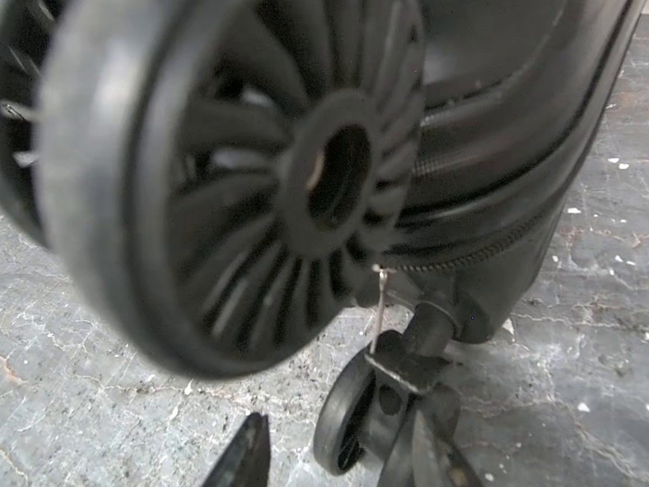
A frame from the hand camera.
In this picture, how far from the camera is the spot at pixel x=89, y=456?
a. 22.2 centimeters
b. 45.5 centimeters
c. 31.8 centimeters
a.

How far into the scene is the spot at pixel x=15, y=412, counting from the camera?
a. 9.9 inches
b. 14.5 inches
a.

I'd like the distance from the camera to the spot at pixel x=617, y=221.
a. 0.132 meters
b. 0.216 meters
b.

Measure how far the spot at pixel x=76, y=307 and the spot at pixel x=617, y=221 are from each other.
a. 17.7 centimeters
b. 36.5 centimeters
b.

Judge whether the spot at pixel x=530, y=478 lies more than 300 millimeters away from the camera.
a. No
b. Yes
a.

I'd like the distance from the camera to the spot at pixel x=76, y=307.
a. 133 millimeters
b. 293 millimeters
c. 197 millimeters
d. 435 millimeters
b.

